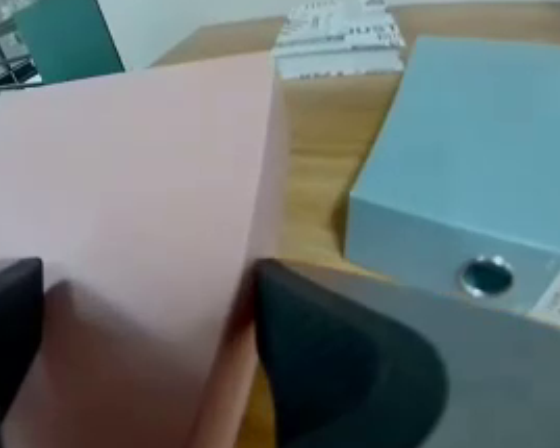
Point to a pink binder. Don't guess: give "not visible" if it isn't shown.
134,198
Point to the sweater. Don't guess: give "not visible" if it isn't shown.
not visible
